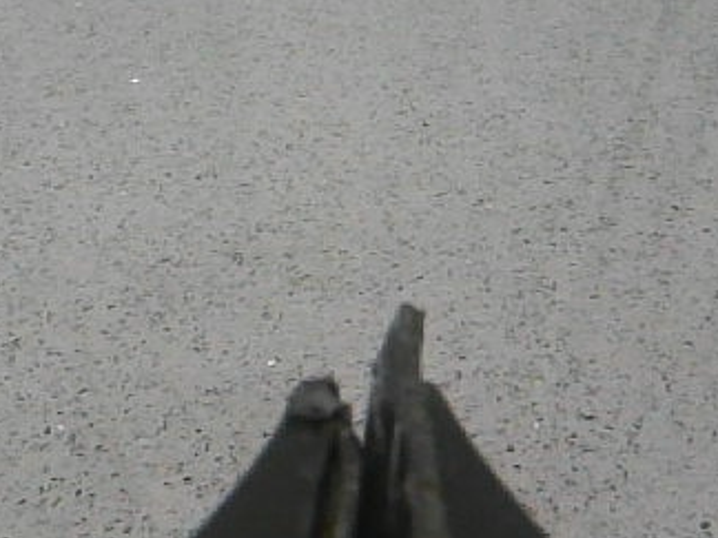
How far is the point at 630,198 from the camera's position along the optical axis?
1.476 ft

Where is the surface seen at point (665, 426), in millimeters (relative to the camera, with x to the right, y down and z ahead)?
(98, 50, 349)

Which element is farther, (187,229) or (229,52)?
(229,52)

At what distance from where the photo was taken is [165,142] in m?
0.500

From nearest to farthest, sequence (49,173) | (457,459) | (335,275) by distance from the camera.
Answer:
(457,459), (335,275), (49,173)

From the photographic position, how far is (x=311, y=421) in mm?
109

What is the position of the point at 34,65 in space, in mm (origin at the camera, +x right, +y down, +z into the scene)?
(-169, -107, 567)

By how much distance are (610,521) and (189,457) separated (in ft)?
0.428

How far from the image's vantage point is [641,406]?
35.7 cm

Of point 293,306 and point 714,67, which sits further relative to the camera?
point 714,67

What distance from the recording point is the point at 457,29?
0.582 m

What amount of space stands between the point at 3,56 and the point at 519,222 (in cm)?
30.2

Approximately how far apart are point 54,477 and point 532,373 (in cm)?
15.9

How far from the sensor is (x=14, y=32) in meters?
0.599

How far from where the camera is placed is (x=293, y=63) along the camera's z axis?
1.833 ft

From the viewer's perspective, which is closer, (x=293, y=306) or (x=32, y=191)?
(x=293, y=306)

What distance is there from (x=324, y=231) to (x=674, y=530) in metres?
0.185

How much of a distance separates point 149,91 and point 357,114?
4.22 inches

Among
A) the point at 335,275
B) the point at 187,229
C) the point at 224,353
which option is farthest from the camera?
the point at 187,229

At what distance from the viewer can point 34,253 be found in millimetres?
437

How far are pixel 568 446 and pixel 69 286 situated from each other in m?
0.198

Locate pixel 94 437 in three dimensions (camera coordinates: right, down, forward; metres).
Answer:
(-0.085, 0.054, 0.357)

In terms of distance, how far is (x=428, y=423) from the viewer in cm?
10.6
